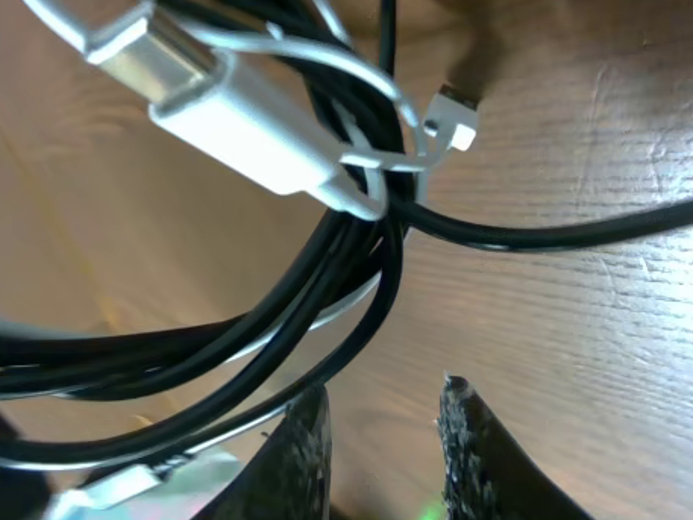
line length point (505, 15) to point (683, 231) (centimeters):
7
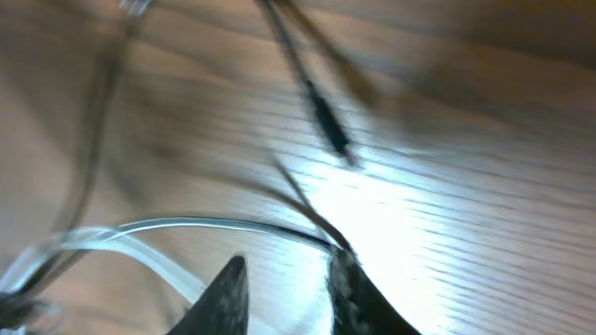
line length point (471, 253) to point (467, 156) (centimeters):
4
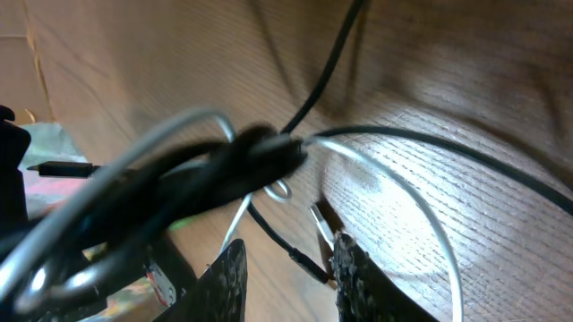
line length point (255, 79) to point (374, 38) (centimeters):
9
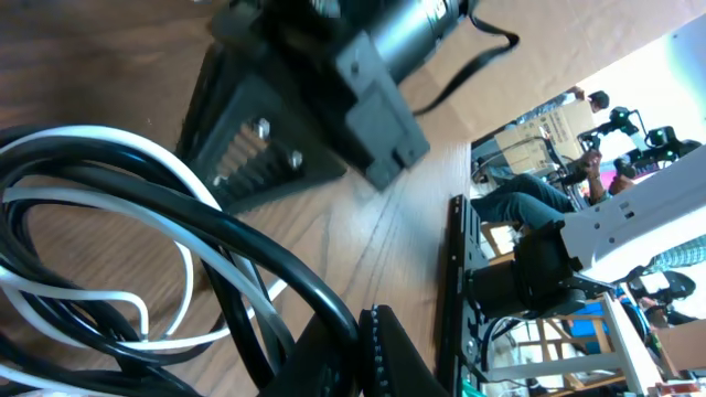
line length point (643, 355) to point (519, 194) (centimeters):
91
